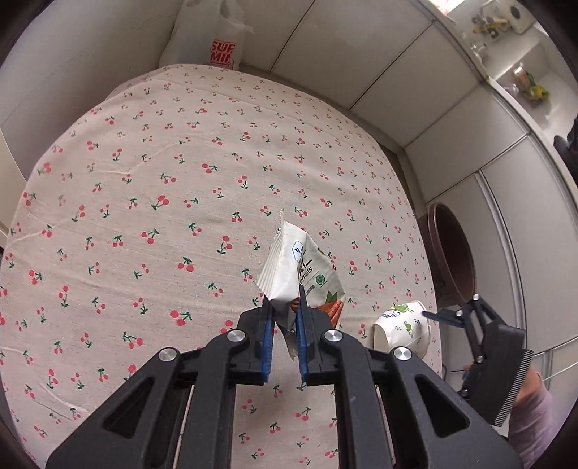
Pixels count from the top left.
Prompt: Less than 10 cm from the camera: is that where the spot at (178,218) is? Yes or no?
Response: no

Prompt: How much distance separates the camera from the spot at (281,239)? Roughly is fine.
Response: 12 cm

Prompt: camera to the spot at (454,176) distance pls
Roughly is fine.
Response: 72 cm

Prompt: How far away does the spot at (166,297) sit from the point where this was shot? Roughly is fine.
Response: 16 cm

Prompt: does the camera sit more than 8 cm from the spot at (218,273)
Yes or no?
Response: yes

Prompt: please estimate depth for the spot at (242,215)
Roughly is fine.
Response: 22 cm

Prompt: Distance of the spot at (311,215) from the lens? Roughly is fine.
Response: 26 cm

